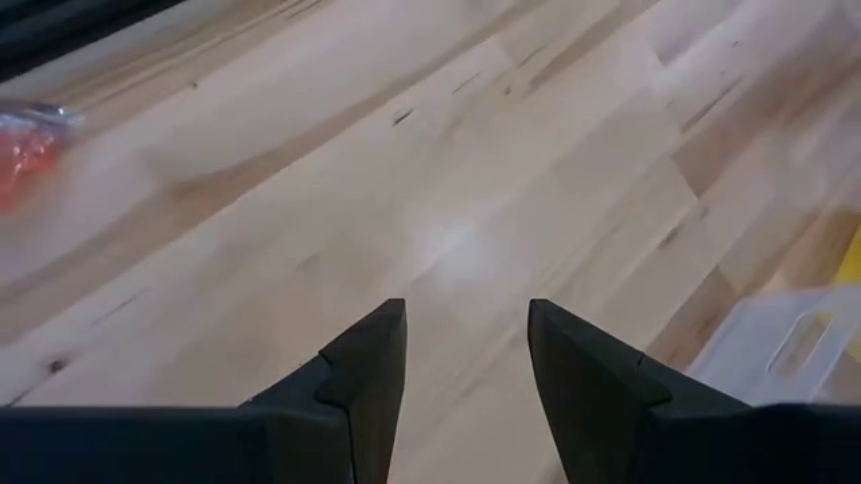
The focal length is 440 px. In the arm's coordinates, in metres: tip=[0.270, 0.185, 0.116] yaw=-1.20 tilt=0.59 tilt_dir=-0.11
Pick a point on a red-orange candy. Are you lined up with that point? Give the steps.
Red-orange candy: at (27, 153)
Going straight down, the gripper lands at: (381, 321)
Error right in the image ≈ -0.157 m
Error up in the image ≈ 0.071 m
Image right, in the arm's axes = (cos(yaw), sin(yaw)) = (cos(-1.20), sin(-1.20)) = (0.362, -0.932)
Image up, in the arm's axes = (-sin(yaw), cos(yaw)) = (0.932, 0.362)
Move = error right * image right + error up * image up = -0.157 * (0.362, -0.932) + 0.071 * (0.932, 0.362) = (0.009, 0.172) m
Target = tip + move = (0.270, 0.185) + (0.009, 0.172) = (0.279, 0.357) m
Length of the move = sqrt(0.009^2 + 0.172^2) = 0.172 m
Lined up (within 0.02 m)? 0.172 >= 0.02, so no
